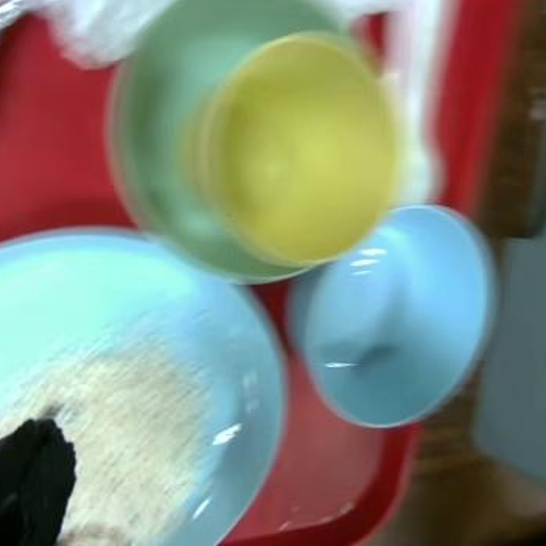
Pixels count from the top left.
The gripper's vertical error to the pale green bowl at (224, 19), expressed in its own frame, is 73 mm up.
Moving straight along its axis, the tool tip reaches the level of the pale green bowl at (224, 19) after 164 mm.
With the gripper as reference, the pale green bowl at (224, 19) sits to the left.
